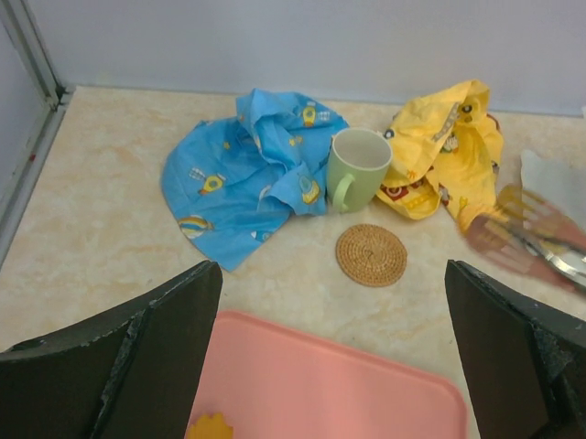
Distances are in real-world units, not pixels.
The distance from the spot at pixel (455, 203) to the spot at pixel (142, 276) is 17.9 inches.
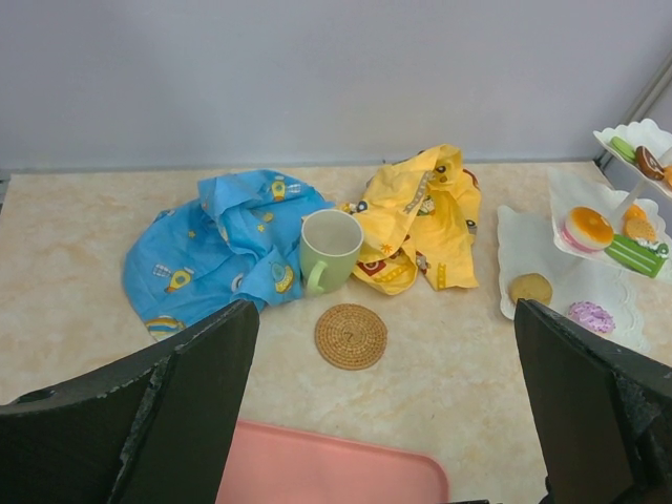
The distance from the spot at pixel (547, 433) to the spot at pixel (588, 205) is 25.2 inches.
